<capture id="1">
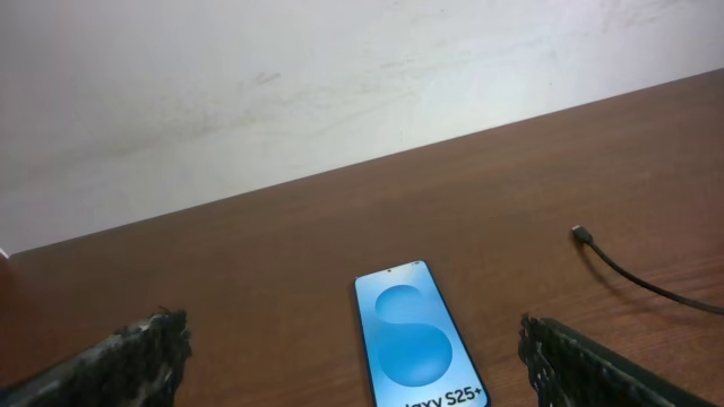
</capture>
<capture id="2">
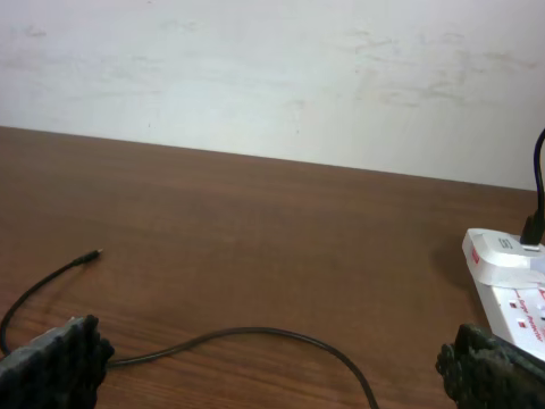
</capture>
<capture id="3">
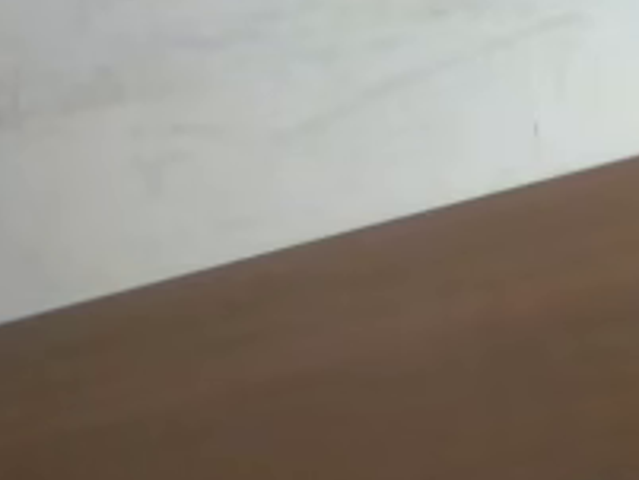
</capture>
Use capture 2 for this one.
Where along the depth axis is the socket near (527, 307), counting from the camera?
12.1 inches
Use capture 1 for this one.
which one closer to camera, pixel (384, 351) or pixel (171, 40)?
Pixel (384, 351)
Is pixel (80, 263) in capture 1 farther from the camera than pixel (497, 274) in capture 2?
Yes
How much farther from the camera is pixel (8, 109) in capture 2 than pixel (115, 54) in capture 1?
7.8 inches
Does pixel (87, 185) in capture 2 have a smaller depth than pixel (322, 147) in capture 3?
Yes
